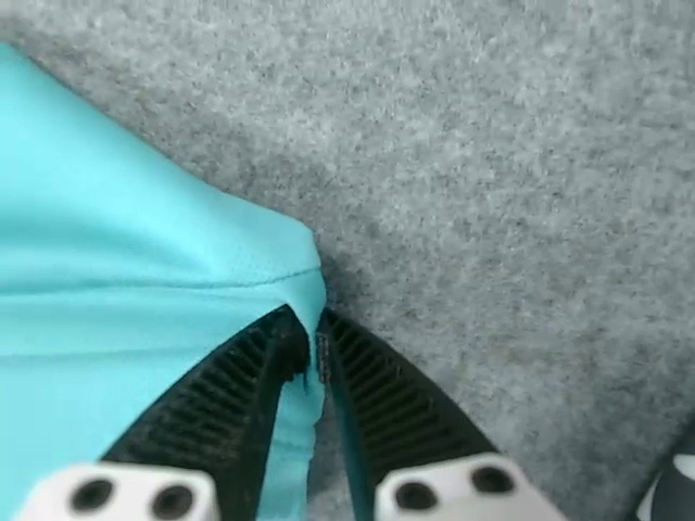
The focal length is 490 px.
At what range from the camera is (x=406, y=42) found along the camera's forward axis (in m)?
0.128

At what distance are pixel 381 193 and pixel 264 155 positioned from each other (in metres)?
0.033

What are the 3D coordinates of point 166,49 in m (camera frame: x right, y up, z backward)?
(-0.046, 0.054, -0.130)

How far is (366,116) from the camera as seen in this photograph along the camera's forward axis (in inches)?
5.16

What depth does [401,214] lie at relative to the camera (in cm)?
13.4

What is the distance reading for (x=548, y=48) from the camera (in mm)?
127

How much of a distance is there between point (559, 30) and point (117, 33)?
4.52 inches

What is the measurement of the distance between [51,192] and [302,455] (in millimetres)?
94

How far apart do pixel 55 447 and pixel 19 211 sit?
0.066 meters

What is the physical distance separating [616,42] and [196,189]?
11.5cm

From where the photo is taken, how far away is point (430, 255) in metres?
0.136

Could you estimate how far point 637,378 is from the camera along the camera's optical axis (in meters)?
0.139

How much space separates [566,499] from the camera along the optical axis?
144 mm

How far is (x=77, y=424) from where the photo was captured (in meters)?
0.136

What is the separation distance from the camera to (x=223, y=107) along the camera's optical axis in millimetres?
132

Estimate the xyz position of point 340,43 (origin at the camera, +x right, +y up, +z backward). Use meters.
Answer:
(0.000, 0.055, -0.129)

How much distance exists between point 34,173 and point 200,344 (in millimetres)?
60

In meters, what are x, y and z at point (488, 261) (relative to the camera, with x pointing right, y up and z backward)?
(0.040, -0.002, -0.135)
